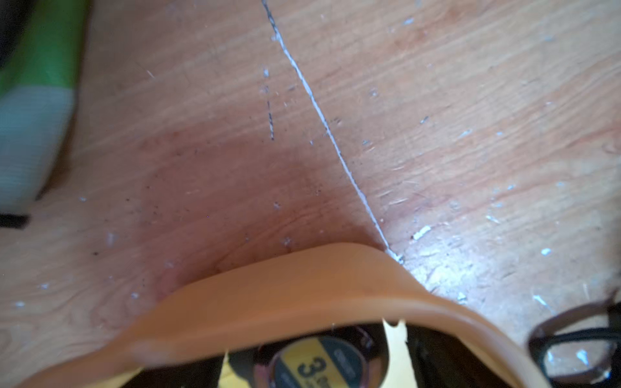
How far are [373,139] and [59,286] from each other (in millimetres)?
182

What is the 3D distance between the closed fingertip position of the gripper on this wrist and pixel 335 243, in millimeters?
33

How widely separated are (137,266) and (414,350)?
0.139 metres

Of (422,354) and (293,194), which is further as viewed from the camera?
(293,194)

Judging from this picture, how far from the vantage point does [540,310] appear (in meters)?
0.121

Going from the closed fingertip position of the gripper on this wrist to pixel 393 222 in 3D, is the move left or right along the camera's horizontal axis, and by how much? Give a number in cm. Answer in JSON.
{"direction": "right", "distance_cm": 4.2}

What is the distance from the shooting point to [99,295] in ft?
0.385

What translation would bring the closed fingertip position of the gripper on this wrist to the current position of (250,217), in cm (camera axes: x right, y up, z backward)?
(-3.2, 3.7, -1.8)

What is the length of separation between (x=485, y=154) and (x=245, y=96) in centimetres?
12.3

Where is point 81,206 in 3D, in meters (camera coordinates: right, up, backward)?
(-0.118, -0.008, -0.111)

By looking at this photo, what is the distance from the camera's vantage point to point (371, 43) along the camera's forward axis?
0.338ft

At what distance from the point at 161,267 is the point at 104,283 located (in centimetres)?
3.3

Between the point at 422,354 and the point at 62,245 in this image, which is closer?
the point at 422,354

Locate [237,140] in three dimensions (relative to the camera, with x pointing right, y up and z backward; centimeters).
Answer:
(-3.7, 2.3, -10.8)

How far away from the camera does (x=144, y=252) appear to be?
11.5 centimetres

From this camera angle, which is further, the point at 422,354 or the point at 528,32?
the point at 528,32

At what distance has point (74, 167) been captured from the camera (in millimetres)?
108

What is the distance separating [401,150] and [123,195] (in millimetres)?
143

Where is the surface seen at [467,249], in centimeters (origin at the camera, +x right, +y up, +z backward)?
(8.3, -3.0, -11.6)

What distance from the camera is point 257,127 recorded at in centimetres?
10.7

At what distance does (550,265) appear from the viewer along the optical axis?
0.118 m

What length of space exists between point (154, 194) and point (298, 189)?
0.242ft

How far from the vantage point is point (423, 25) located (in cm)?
10.2

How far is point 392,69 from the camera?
0.104 m

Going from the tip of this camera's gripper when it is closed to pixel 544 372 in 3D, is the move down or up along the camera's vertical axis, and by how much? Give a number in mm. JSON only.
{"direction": "down", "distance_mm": 48}
